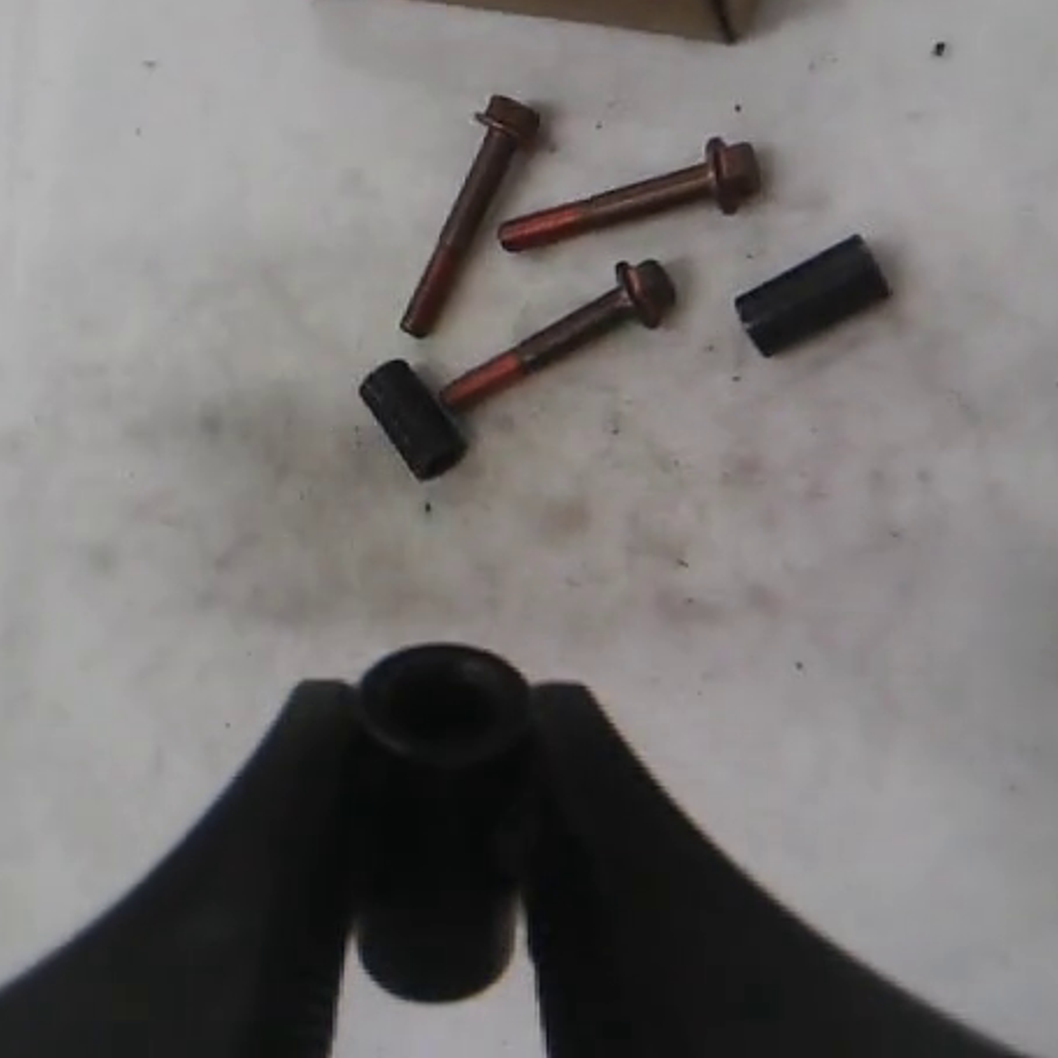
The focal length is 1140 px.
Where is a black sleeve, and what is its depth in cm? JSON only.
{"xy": [442, 835], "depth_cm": 10.6}
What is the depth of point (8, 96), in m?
0.43
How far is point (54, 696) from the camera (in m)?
0.40
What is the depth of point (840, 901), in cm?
28.6
